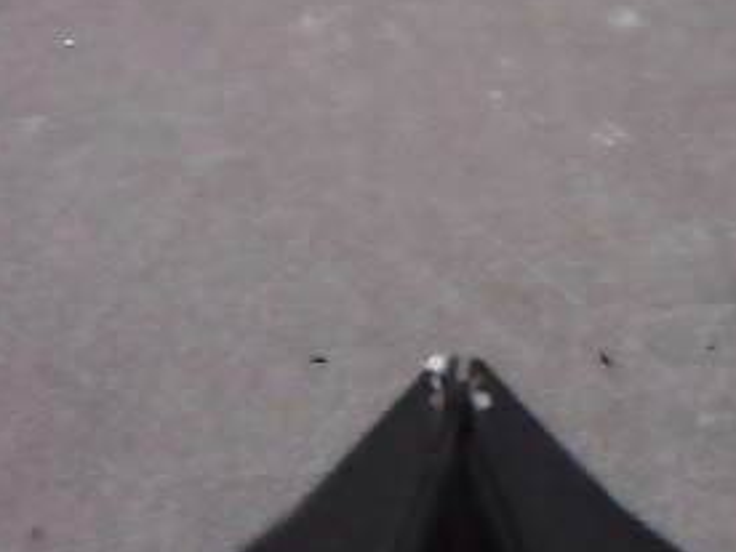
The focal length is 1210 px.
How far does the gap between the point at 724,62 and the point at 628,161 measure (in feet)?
0.27

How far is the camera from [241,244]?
35.1 centimetres

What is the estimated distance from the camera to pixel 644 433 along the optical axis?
28.9 centimetres

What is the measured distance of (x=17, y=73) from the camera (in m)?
0.43

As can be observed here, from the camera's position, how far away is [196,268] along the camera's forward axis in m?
0.34

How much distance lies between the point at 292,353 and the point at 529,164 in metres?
0.11

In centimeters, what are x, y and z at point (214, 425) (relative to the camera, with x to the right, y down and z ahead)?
(-3.6, 3.5, 29.6)

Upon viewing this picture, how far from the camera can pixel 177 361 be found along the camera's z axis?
0.31m

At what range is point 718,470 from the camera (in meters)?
0.28

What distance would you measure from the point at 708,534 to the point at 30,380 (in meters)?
0.17

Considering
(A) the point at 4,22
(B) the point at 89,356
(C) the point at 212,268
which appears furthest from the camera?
(A) the point at 4,22

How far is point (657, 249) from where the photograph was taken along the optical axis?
0.35m

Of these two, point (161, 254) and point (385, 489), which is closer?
point (385, 489)

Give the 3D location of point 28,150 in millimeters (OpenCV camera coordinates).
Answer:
(-108, -40, 392)

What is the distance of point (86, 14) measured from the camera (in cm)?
46.9

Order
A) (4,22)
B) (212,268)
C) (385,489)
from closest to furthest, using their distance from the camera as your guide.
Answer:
(385,489) < (212,268) < (4,22)

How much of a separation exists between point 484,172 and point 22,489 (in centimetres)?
16.8

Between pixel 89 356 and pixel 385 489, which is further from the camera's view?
pixel 89 356

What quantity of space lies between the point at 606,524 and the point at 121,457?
210 millimetres

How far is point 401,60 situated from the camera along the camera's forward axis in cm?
43.8

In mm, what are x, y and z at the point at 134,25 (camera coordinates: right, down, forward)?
(-89, -96, 462)

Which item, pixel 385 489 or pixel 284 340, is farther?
pixel 284 340

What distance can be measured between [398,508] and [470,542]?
0.054 ft
